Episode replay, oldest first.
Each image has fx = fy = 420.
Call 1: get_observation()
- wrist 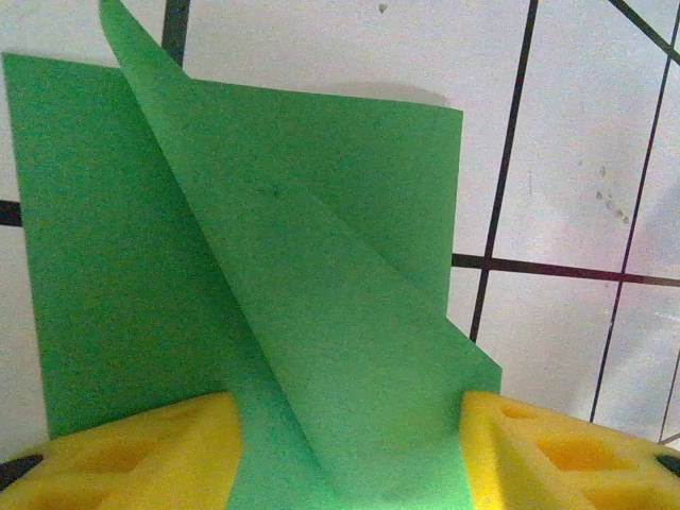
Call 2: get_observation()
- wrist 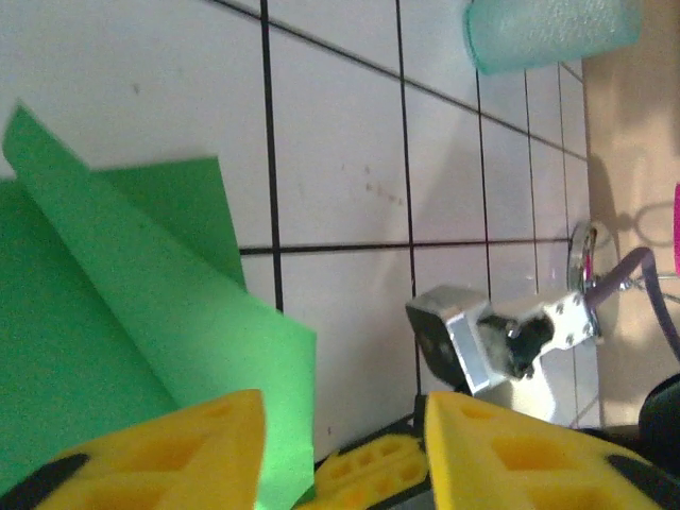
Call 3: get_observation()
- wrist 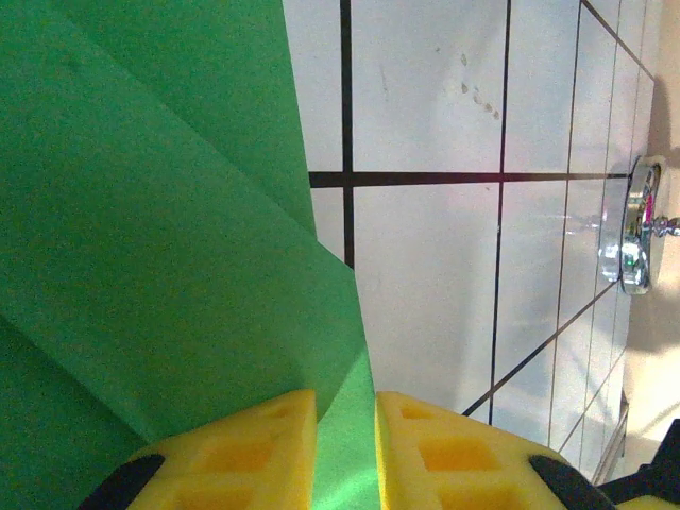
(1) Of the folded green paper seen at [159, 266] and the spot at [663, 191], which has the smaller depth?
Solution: folded green paper seen at [159, 266]
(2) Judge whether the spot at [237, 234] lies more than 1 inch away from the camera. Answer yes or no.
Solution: Yes.
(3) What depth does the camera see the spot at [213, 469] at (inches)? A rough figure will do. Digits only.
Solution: 3
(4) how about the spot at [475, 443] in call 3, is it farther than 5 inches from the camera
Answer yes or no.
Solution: No.
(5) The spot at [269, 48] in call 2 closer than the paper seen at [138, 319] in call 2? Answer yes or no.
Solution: No.
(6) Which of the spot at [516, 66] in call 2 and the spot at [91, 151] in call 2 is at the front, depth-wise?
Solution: spot at [91, 151] in call 2
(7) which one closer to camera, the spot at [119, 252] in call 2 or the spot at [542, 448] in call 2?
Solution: spot at [542, 448] in call 2
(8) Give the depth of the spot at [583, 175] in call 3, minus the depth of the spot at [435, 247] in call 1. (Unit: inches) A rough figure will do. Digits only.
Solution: 6
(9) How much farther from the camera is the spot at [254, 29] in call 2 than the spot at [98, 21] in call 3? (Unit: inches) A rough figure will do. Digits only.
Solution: 4
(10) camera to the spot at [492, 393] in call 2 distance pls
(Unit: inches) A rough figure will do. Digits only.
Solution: 7
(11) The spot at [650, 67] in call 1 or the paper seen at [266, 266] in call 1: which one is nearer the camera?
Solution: paper seen at [266, 266] in call 1
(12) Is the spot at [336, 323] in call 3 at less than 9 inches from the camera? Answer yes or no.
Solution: Yes.
